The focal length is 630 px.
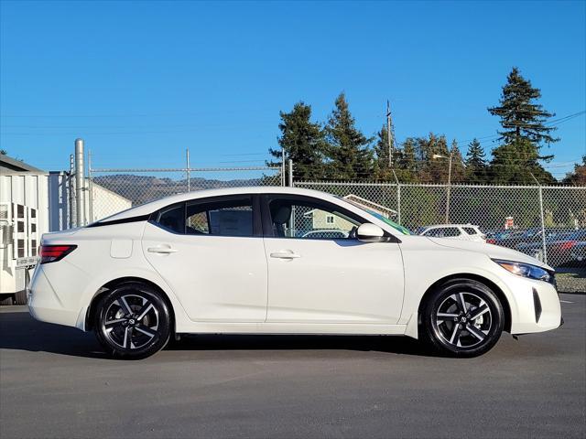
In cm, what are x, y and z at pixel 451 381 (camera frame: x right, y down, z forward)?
(126, 129, 497)

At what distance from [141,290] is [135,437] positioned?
1.91 metres

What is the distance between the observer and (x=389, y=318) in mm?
5539

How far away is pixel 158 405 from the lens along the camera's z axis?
4.47 meters

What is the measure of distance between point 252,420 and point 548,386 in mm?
2423

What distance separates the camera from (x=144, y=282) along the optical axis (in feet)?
18.6

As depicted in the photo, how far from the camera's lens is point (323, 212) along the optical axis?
20.3ft

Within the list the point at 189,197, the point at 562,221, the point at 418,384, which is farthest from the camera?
the point at 562,221

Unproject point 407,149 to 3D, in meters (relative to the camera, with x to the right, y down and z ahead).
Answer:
(12.32, -7.51, 67.19)

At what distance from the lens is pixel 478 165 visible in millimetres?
64625

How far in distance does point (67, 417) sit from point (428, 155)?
235 feet

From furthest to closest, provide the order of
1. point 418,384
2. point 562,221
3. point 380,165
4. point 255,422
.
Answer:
point 380,165 > point 562,221 > point 418,384 > point 255,422

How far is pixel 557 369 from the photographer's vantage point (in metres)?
5.50

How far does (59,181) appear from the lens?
492 inches

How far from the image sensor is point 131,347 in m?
5.62

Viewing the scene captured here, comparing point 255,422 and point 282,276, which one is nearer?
point 255,422

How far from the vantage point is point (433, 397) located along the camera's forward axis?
15.1 feet

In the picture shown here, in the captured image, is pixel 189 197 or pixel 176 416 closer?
pixel 176 416

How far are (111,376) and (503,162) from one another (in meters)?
53.7

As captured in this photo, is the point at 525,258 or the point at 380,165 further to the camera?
the point at 380,165

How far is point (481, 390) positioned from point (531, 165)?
56101 millimetres

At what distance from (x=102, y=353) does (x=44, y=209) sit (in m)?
7.39

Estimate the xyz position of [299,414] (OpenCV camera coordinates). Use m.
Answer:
(0.05, 1.32, 4.24)
